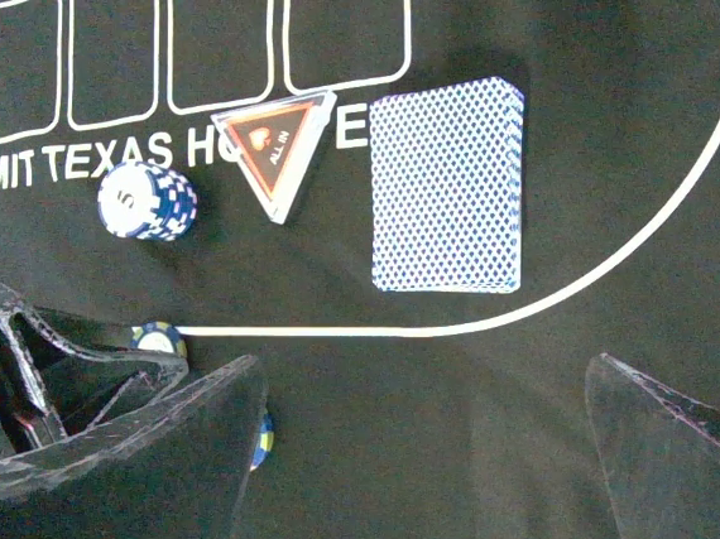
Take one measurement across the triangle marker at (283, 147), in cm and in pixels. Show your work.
True span ~ 5.3 cm
Edge pixels: (242, 172), (328, 122)
Apparent span = sqrt((328 - 242)**2 + (172 - 122)**2) = 99 px
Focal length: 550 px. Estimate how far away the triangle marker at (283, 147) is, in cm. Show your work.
Depth = focal length * true span / apparent span = 550 * 5.3 / 99 = 29.4 cm
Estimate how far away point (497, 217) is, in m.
0.233
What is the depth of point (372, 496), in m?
0.268
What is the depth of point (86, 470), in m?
0.077
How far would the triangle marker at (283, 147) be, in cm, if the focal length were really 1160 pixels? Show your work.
Depth = focal length * true span / apparent span = 1160 * 5.3 / 99 = 62.1 cm
